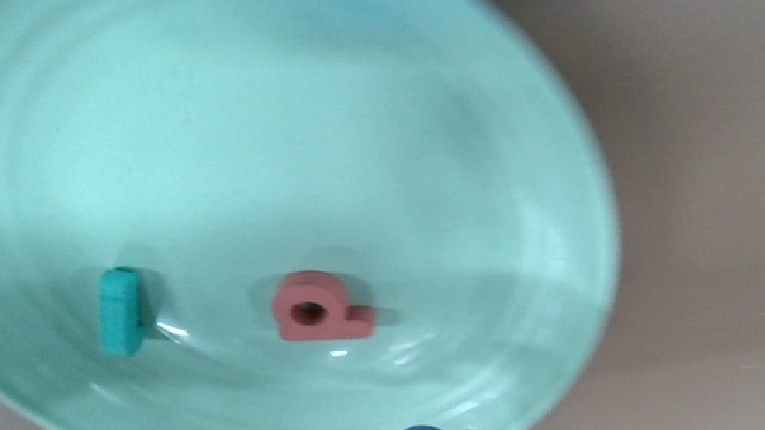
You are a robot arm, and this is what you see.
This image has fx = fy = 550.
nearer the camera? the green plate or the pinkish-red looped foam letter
The green plate.

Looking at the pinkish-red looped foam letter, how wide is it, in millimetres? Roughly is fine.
32 millimeters.

